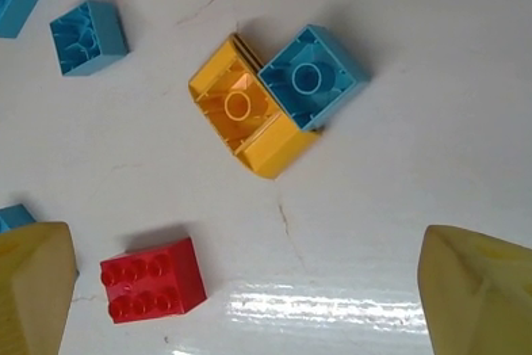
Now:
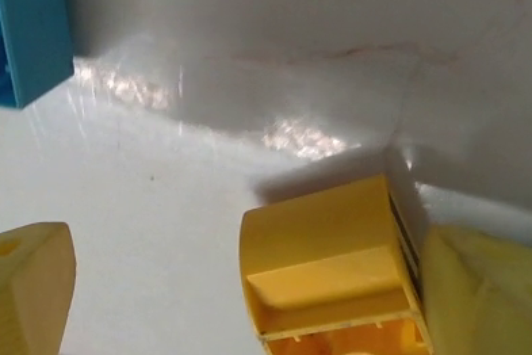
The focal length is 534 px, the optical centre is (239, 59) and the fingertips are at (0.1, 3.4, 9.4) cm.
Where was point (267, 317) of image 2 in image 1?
[196, 94]
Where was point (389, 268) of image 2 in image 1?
[233, 55]
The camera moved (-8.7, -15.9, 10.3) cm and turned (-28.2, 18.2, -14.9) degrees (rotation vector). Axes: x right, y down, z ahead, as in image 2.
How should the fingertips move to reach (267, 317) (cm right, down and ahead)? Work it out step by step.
Same point in image 1: (196, 94)
Lens distortion: small
Corrected for the turn = (196, 94) rotated by (28.2, -18.2, 14.9) degrees = (28, -234)
Shift in y = -234 - 317 = -551 px
Pixels from centre = -234 - 59 = -293 px
Depth = (focal length × move down - pixels from centre × move ahead) / shift = (534 × (-15.9) - (-293) × 10.3) / (-551) = (-8490.6 - (-3017.9)) / (-551) = -5472.7 / (-551) = 9.9 cm
Right of the camera = (x - centre x) × depth / focal length = (267 - 239) × 9.9 / 534 = 0.5 cm
Down from the camera = (y - centre y) × depth / focal length = (317 - 59) × 9.9 / 534 = 4.8 cm
From the fingertips = (right, down, depth) - fingertips = (0.5, 4.8, 9.9) - (0.1, 3.4, 9.4) = (0.4, 1.4, 0.5) cm
Between the fingers? maybe
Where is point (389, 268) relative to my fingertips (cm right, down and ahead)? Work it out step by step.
Same point in image 1: (233, 55)
Lens distortion: small
Corrected for the turn = (233, 55) rotated by (28.2, -18.2, 14.9) degrees = (82, -269)
Shift in y = -269 - 268 = -537 px
Pixels from centre = -269 - 59 = -328 px
Depth = (focal length × move down - pixels from centre × move ahead) / shift = (534 × (-15.9) - (-328) × 10.3) / (-537) = (-8490.6 - (-3378.4)) / (-537) = -5112.2 / (-537) = 9.5 cm
Right of the camera = (x - centre x) × depth / focal length = (389 - 239) × 9.5 / 534 = 2.7 cm
Down from the camera = (y - centre y) × depth / focal length = (268 - 59) × 9.5 / 534 = 3.7 cm
From the fingertips = (right, down, depth) - fingertips = (2.7, 3.7, 9.5) - (0.1, 3.4, 9.4) = (2.6, 0.3, 0.1) cm
Between the fingers? maybe
